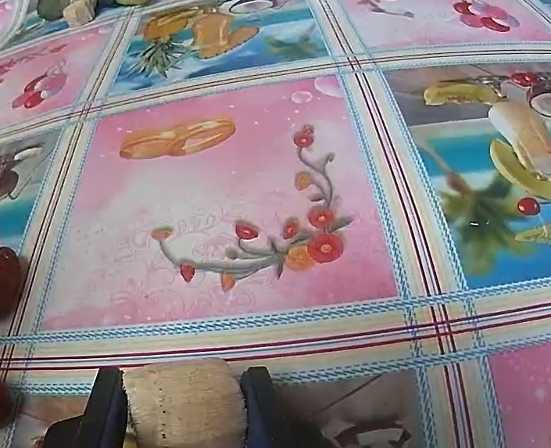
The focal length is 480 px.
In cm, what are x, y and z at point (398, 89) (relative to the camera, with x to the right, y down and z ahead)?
(5.9, -6.2, 21.4)

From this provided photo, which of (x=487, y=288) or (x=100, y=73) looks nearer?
(x=487, y=288)

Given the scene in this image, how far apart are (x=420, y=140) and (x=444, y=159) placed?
0.01m

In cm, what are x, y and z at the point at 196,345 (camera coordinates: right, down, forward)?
(-2.3, 3.6, 14.0)

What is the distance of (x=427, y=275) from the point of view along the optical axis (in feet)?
0.48

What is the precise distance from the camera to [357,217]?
0.17 m

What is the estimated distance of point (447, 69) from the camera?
222mm

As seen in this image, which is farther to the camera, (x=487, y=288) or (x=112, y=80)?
(x=112, y=80)

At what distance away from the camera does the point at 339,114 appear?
206 mm

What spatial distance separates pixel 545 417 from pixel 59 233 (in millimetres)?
185

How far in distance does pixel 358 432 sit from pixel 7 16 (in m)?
0.51

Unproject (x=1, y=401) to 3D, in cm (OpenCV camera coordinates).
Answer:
(-8.4, 5.6, 12.6)

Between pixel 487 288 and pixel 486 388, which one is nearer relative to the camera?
pixel 486 388

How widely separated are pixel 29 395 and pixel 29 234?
7.8cm

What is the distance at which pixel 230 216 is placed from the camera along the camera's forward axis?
0.17 m

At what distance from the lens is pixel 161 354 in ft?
0.46

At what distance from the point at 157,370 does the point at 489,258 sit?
0.356 feet

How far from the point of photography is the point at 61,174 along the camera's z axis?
0.21m

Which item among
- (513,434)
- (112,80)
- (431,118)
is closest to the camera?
(513,434)

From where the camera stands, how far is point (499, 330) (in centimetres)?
12.9

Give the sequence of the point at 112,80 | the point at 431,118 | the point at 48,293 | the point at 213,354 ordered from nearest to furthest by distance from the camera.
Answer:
the point at 213,354 < the point at 48,293 < the point at 431,118 < the point at 112,80

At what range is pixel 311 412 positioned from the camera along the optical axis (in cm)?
12.1
